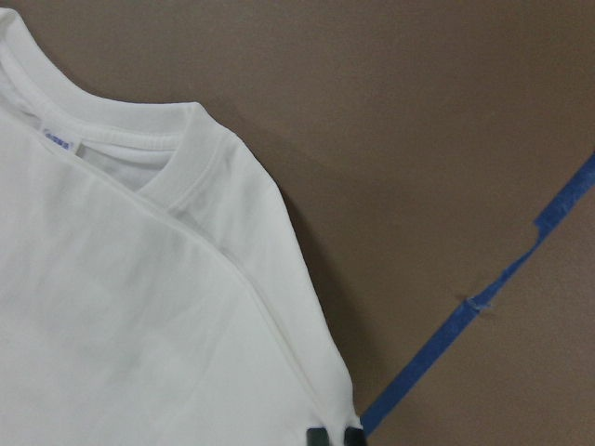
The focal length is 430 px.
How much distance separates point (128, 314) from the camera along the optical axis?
252 mm

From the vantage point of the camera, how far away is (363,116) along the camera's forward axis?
236 millimetres

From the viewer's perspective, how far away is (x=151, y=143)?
257 millimetres

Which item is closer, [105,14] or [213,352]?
[213,352]

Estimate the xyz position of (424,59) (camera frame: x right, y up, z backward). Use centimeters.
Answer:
(6.7, 8.7, -23.0)

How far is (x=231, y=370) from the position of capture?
214mm

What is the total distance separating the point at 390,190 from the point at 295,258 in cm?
7.3

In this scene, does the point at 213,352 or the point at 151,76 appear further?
the point at 151,76

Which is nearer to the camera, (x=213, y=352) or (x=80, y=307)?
(x=213, y=352)

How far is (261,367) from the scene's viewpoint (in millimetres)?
195

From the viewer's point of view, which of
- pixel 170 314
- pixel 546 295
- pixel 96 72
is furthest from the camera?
pixel 96 72

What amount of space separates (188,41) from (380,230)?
0.158 meters

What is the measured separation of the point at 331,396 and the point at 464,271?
4.30 inches

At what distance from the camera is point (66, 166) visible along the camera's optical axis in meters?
0.265

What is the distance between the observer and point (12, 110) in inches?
10.76

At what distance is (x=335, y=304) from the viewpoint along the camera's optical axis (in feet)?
0.789

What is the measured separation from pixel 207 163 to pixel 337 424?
15.3 cm

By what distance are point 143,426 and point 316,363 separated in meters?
0.142

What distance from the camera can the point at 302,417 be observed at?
6.70 inches

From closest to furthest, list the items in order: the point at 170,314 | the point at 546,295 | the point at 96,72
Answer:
the point at 546,295 < the point at 170,314 < the point at 96,72

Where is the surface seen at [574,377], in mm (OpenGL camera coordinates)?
(141, -80, -219)

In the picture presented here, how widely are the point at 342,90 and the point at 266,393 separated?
0.529ft

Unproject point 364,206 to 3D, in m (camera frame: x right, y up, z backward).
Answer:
(0.036, 0.008, -0.237)
